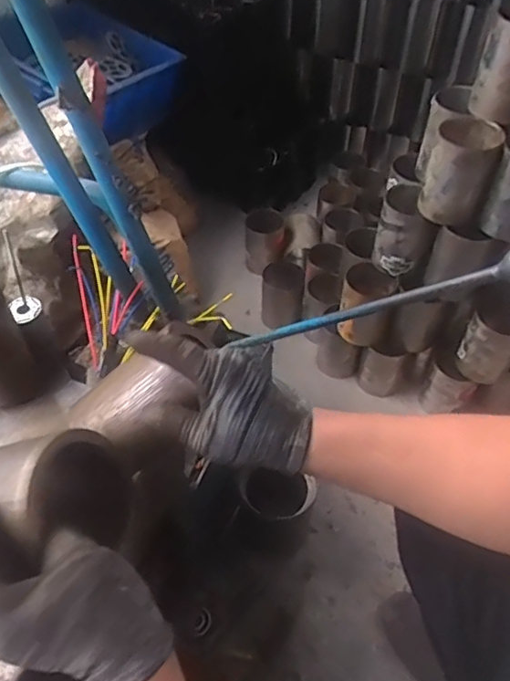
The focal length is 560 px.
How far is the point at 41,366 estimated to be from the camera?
2.031ft

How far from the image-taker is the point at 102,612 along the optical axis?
0.333 meters

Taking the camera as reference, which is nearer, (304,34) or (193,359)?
(193,359)

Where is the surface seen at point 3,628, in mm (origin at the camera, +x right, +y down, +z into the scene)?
(-144, 164, 314)

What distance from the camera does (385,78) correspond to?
142.8 cm

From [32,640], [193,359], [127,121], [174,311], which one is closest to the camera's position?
[32,640]

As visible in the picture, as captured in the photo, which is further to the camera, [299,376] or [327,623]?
[299,376]

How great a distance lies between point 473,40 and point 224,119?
0.591 metres

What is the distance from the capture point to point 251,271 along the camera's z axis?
1.395 m

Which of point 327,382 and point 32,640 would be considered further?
point 327,382

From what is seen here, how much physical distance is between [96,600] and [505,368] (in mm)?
823

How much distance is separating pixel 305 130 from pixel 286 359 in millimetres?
735

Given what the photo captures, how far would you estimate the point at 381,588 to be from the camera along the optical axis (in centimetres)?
91.0

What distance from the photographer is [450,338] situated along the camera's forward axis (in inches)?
40.41

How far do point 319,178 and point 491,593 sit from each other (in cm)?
127.3

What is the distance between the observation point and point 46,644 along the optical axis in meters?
0.319

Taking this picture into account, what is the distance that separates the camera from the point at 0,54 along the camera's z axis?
1.664ft

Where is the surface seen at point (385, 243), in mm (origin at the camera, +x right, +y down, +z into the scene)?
(224, -167, 974)

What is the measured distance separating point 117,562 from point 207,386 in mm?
144

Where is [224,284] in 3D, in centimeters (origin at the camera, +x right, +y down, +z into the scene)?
(-7.4, -13.6, 136.7)

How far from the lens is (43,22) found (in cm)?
46.5

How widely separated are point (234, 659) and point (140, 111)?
1048 millimetres

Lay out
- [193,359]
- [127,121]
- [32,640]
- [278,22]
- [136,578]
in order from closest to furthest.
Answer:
[32,640] < [136,578] < [193,359] < [127,121] < [278,22]
